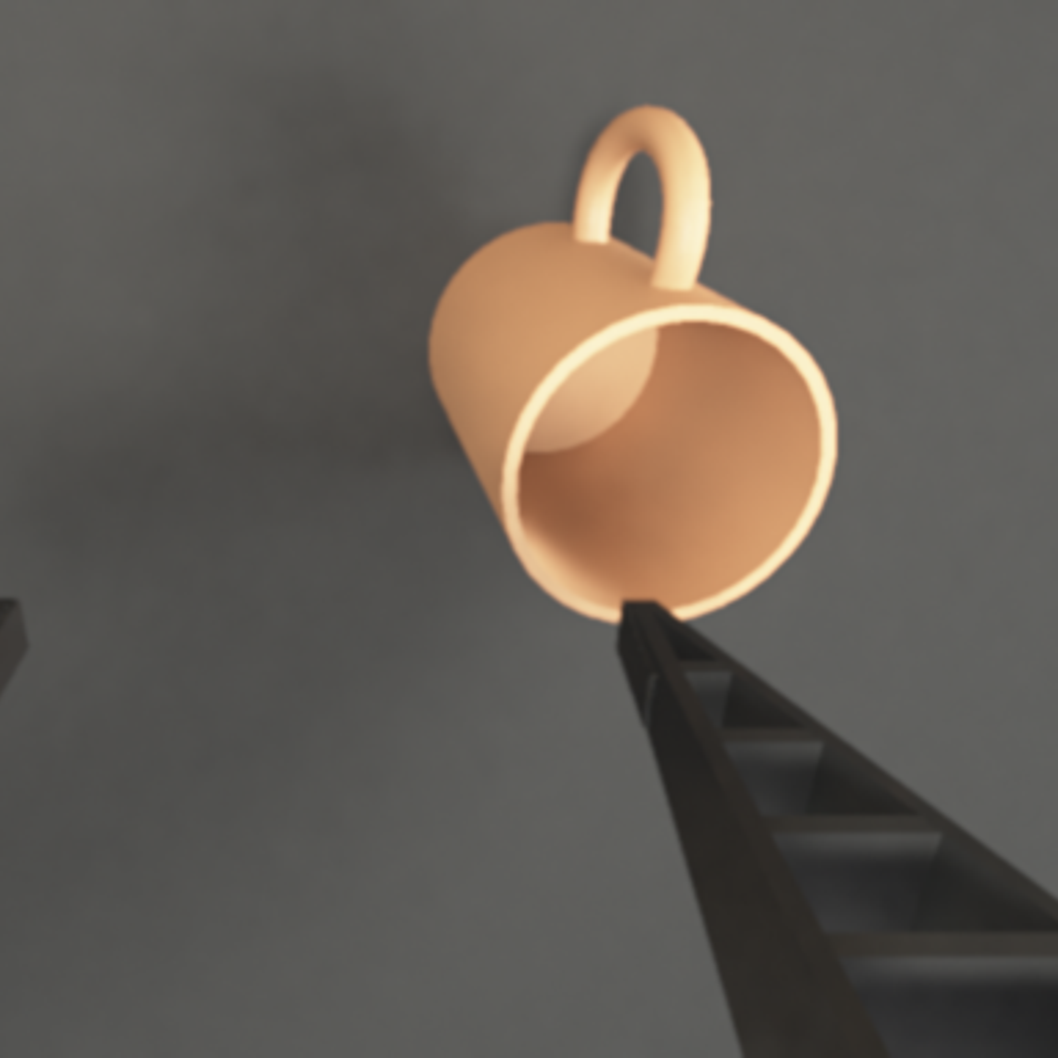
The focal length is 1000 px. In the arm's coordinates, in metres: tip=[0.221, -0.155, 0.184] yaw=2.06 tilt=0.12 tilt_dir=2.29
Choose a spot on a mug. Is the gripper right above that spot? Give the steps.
Mug: at (646, 420)
Where the gripper would land: (290, 294)
Error right in the picture: about 0.113 m
Error up in the picture: about -0.039 m
Picture right, in the arm's axes = (cos(yaw), sin(yaw)) = (cos(2.06), sin(2.06)) = (-0.470, 0.883)
Picture up, in the arm's axes = (-sin(yaw), cos(yaw)) = (-0.883, -0.470)
Move = error right * picture right + error up * picture up = 0.113 * (-0.470, 0.883) + (-0.039) * (-0.883, -0.470) = (-0.019, 0.118) m
Target = tip + move = (0.221, -0.155) + (-0.019, 0.118) = (0.202, -0.037) m
Length of the move = sqrt((-0.019)^2 + 0.118^2) = 0.120 m
Lined up (within 0.02 m)? 0.120 >= 0.02, so no
